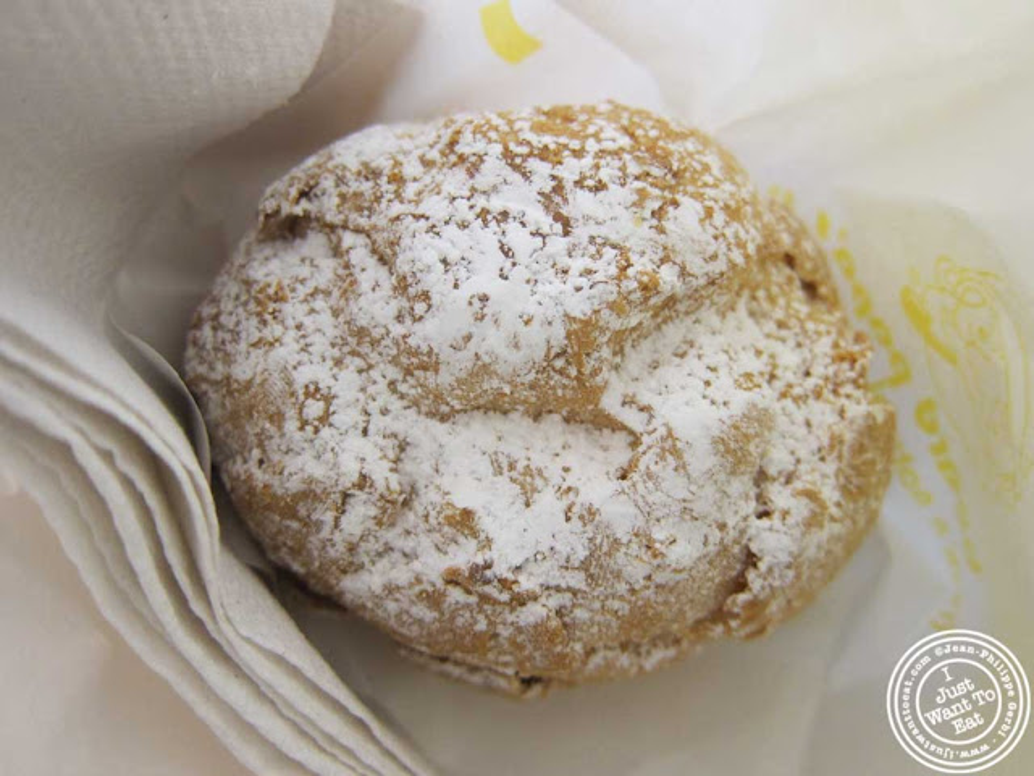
Width of the golden brown pastry crust at (540, 395) please.
Answer:
It's about 83 millimeters across.
The golden brown pastry crust at (540, 395) — depth?
Answer:
168 millimeters from the camera.
